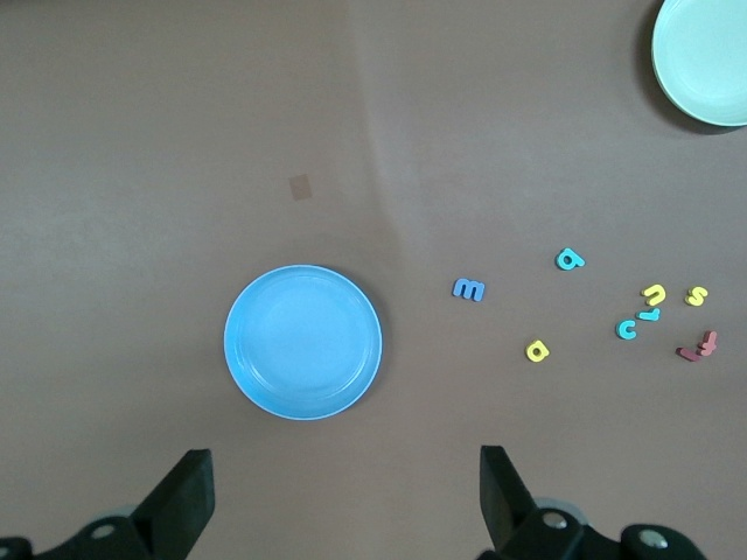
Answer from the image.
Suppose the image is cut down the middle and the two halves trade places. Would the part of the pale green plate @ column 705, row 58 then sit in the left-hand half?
yes
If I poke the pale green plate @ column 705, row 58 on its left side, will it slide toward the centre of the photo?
no
